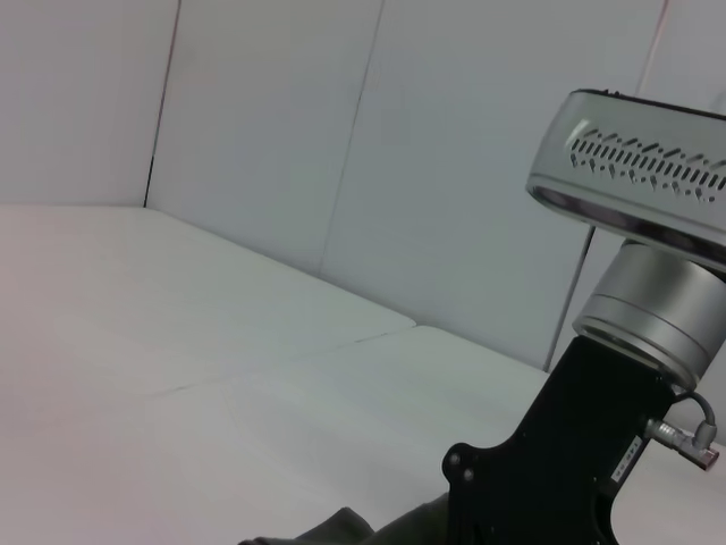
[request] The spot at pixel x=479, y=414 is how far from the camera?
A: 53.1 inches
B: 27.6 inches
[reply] B
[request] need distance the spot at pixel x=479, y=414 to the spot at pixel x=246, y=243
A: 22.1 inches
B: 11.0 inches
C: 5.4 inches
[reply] A
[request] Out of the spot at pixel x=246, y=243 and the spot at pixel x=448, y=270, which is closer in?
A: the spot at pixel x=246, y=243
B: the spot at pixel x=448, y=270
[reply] B
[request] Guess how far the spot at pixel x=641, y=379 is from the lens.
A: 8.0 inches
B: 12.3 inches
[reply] B
